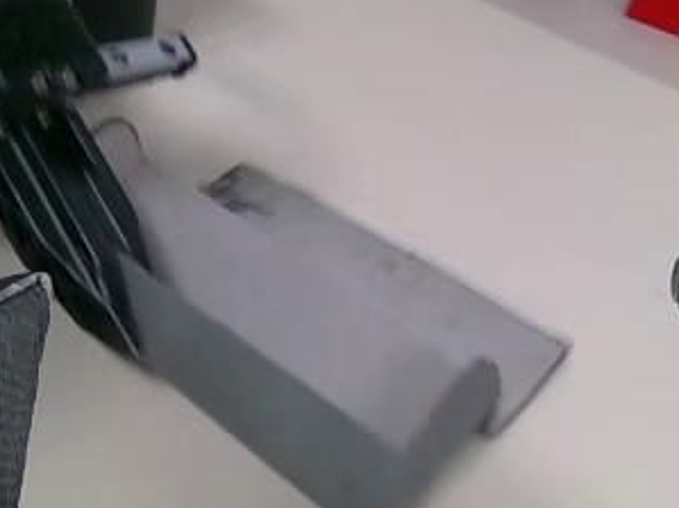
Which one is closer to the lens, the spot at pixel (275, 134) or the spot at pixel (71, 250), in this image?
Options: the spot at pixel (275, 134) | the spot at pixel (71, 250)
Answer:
the spot at pixel (71, 250)
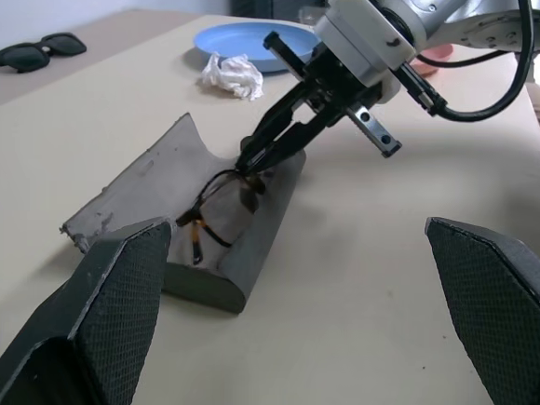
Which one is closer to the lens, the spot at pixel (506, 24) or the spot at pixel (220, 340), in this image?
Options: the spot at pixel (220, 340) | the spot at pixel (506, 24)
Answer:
the spot at pixel (220, 340)
